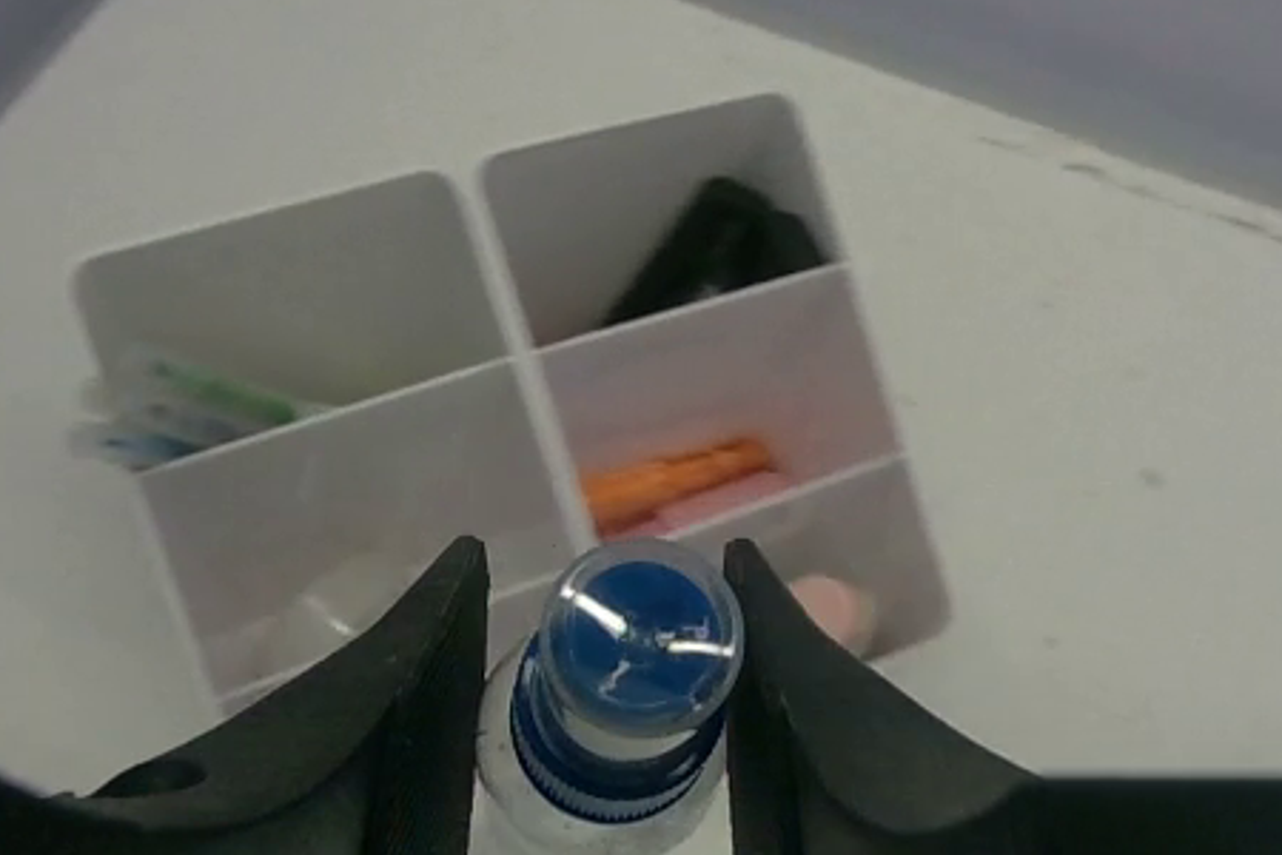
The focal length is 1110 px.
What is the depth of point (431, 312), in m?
0.30
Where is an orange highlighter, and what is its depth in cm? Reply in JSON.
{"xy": [622, 497], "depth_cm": 36.0}
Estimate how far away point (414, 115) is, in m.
0.46
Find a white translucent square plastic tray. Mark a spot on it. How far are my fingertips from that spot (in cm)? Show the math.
Where the fingertips would meet: pixel (600, 625), depth: about 14.8 cm
White translucent square plastic tray: pixel (431, 306), depth: about 29.8 cm
Ahead = object depth - fingertip depth = 29.8 - 14.8 = 15.0 cm
Right of the fingertips: about -5.4 cm
Down from the fingertips: about -6.1 cm
Distance = sqrt(ahead^2 + right^2 + down^2) = sqrt(15.0^2 + (-5.4)^2 + (-6.1)^2) = 17.1 cm
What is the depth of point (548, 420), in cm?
27.6
